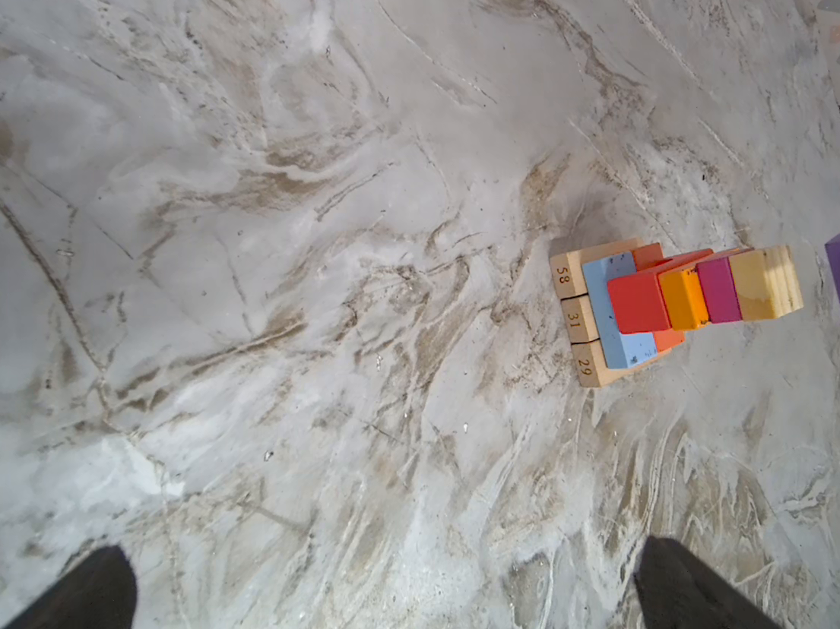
### In 3D, how far are the fingertips from the light blue block near [629, 351] (cm)?
24.4 cm.

### Report fingertip-to-yellow-orange block near [679, 285] range. (in cm)
22.5 cm.

